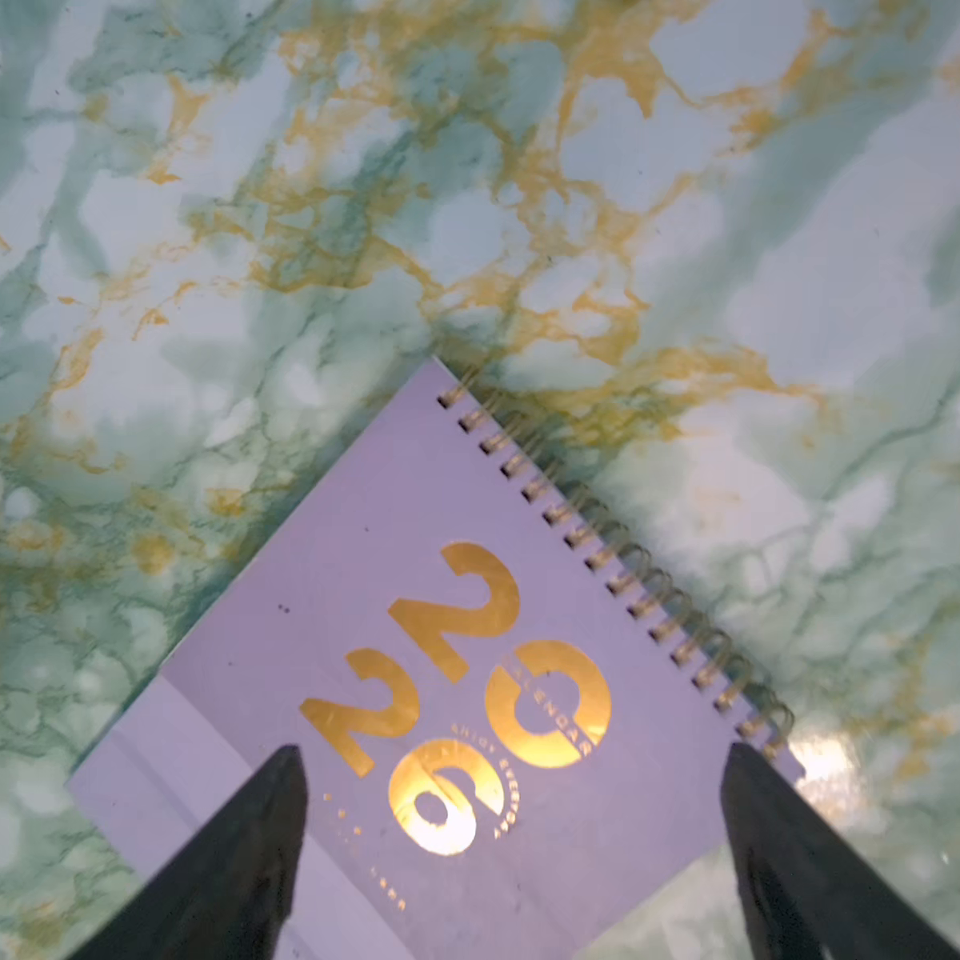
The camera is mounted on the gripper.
On the horizontal axis of the image, the gripper is positioned relative to the lilac card-covered calendar at pixel [450, 631] on the right.
With respect to the spiral binding at pixel [686, 622], the lilac card-covered calendar at pixel [450, 631] is positioned to the left in the frame.
